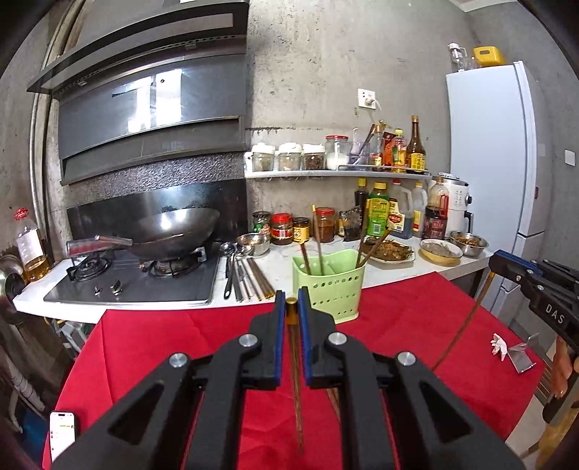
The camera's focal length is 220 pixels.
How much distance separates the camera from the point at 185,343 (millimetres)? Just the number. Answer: 383
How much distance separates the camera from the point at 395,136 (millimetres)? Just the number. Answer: 795
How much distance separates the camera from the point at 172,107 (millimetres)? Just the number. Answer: 619
